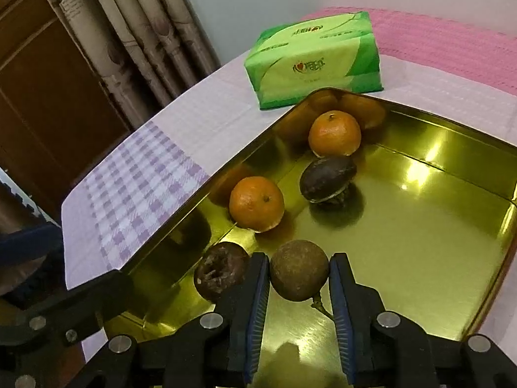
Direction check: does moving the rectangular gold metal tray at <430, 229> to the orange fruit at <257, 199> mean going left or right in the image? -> left
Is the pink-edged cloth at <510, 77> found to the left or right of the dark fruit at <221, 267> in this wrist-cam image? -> right
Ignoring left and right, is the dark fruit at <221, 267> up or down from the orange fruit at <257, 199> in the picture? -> down
